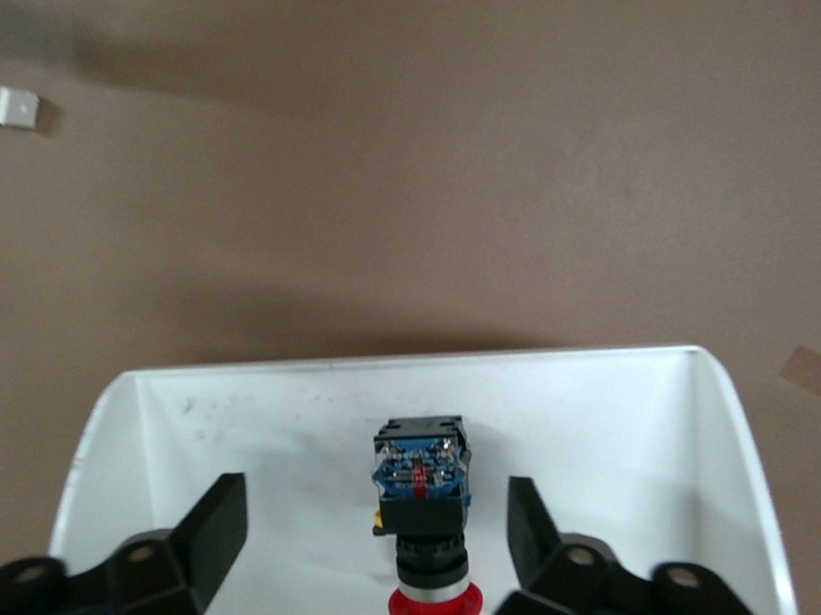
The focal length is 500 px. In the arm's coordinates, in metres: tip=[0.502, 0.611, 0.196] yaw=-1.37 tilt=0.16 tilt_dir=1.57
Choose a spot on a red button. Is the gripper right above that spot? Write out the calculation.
Red button: at (421, 493)
Where the gripper would land: (397, 456)
Error right in the picture ≈ 0.009 m
Error up in the picture ≈ -0.014 m
Picture right, in the arm's axes = (cos(yaw), sin(yaw)) = (cos(-1.37), sin(-1.37)) = (0.199, -0.980)
Picture up, in the arm's axes = (-sin(yaw), cos(yaw)) = (0.980, 0.199)
Move = error right · picture right + error up · picture up = 0.009 · (0.199, -0.980) + (-0.014) · (0.980, 0.199) = (-0.012, -0.012) m
Target = tip + move = (0.502, 0.611) + (-0.012, -0.012) = (0.490, 0.599) m
Distance to move = √((-0.012)² + (-0.012)²) = 0.017 m
Lined up (within 0.02 m)? 0.017 < 0.02, so yes
